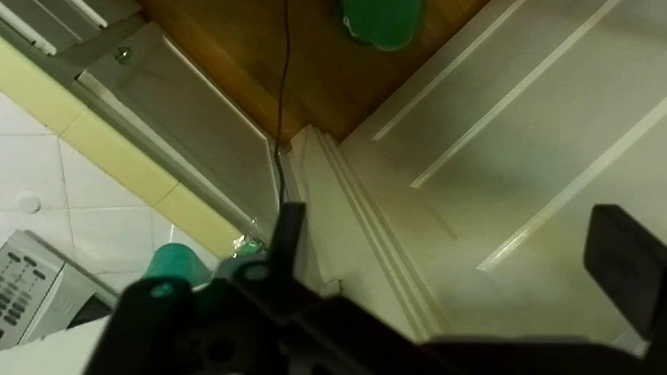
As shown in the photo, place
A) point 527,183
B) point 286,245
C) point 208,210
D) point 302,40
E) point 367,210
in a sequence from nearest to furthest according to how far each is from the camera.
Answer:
1. point 286,245
2. point 208,210
3. point 527,183
4. point 367,210
5. point 302,40

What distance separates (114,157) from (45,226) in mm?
147

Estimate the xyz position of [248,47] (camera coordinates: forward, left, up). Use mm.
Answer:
(1538, 250, 415)

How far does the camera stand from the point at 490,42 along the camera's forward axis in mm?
1423

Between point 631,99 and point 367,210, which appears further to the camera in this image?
point 367,210

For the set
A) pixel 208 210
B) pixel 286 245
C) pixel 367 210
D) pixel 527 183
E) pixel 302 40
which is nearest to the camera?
pixel 286 245

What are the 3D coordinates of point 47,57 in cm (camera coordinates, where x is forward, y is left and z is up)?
(68.3, 37.0, 16.9)

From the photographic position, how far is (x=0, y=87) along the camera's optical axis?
2.147 ft

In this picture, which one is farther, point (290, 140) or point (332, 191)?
point (290, 140)

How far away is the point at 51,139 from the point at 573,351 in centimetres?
74.2

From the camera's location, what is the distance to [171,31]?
4.866ft

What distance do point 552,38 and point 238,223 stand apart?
2.797 ft

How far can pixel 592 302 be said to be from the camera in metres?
0.68

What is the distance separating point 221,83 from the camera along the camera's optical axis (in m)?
1.57

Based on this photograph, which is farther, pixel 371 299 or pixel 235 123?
pixel 235 123

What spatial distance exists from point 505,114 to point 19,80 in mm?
901

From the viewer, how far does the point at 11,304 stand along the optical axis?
61.8 centimetres

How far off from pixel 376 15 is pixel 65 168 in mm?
957

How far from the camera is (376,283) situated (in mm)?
909

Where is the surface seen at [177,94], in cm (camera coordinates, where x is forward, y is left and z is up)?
(106.4, 31.6, 18.8)

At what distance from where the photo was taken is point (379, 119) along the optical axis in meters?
1.62

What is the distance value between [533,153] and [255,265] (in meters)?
0.95

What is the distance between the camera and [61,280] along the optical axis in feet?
2.34
